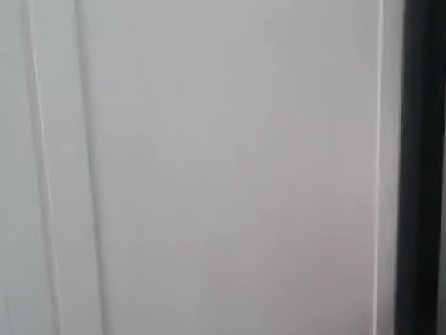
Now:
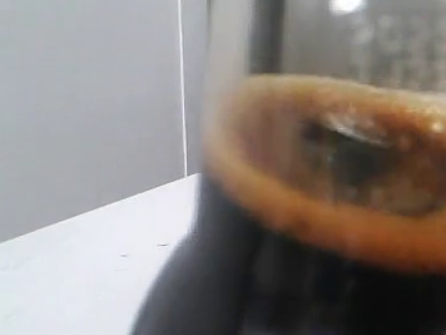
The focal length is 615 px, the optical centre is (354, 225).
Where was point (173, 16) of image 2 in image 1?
[370, 259]
